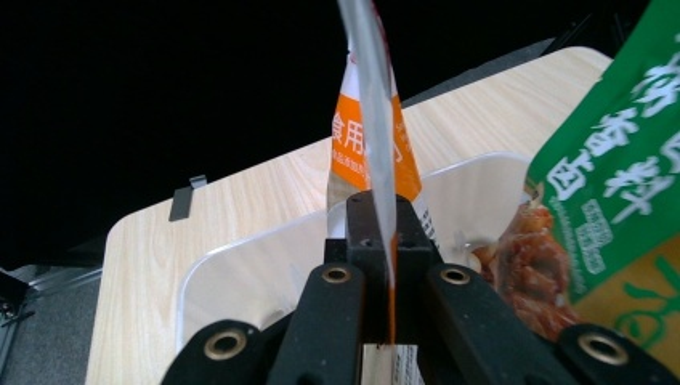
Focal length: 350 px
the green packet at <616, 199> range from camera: 15 cm
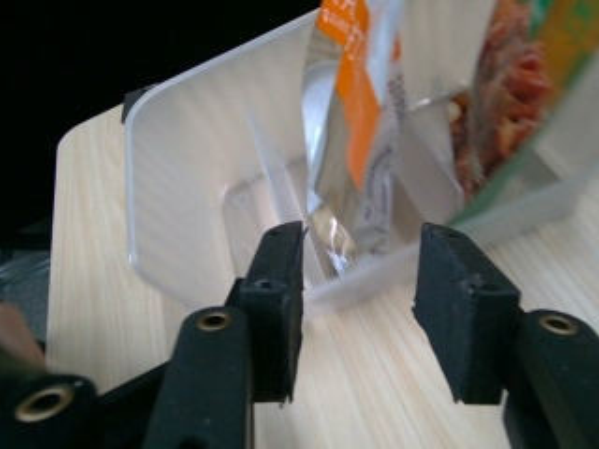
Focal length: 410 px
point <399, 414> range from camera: 20 cm
